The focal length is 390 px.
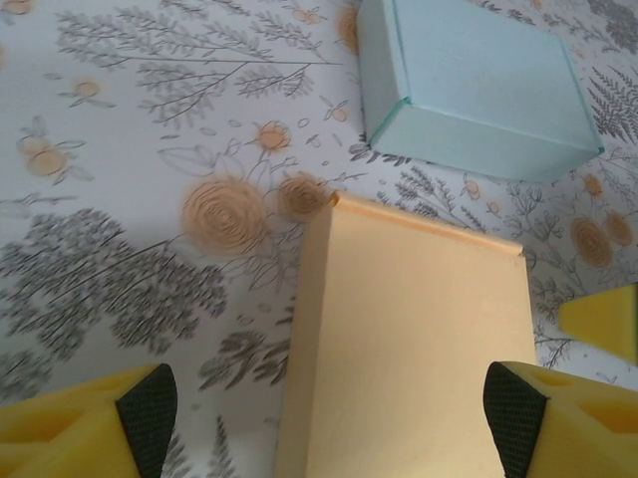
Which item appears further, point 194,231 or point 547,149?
point 547,149

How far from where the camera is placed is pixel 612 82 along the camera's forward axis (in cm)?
38.3

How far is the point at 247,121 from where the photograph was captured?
8.21 inches

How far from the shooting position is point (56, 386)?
5.46 inches

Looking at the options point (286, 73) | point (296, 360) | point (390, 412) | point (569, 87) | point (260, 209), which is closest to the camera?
point (390, 412)

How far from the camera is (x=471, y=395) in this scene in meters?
0.15

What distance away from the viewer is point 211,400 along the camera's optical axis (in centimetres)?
15.6

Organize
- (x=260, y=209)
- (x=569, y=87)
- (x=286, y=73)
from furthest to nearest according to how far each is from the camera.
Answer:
(x=569, y=87) > (x=286, y=73) > (x=260, y=209)

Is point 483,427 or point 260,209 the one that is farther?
point 260,209

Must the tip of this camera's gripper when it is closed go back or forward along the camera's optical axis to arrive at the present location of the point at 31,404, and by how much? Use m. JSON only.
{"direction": "back", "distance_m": 0.023}

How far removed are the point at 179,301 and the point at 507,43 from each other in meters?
0.26

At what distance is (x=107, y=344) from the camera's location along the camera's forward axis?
0.15 meters

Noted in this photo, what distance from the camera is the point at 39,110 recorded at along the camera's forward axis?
0.559 ft

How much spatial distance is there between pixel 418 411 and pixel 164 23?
23.0 cm

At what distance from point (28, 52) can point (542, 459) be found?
9.52 inches

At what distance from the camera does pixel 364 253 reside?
6.19 inches

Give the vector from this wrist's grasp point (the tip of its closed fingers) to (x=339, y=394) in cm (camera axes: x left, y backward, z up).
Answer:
(-0.4, -4.0, -1.9)

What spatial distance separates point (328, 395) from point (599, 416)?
83mm

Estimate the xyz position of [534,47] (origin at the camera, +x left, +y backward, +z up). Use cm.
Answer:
(-14.6, -26.4, 13.2)

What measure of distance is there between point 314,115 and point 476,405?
0.17 m

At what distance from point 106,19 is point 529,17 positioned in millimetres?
367

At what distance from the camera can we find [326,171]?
21.6cm

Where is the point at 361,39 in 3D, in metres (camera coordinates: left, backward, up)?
(-0.026, -0.254, 0.132)

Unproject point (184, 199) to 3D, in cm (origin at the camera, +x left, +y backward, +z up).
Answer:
(6.4, -18.1, 1.9)

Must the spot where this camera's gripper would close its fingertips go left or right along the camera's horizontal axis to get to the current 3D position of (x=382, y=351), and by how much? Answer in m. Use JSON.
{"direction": "right", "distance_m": 0.021}

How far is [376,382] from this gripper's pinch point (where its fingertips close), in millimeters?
53

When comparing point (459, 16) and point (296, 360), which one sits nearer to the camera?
point (296, 360)
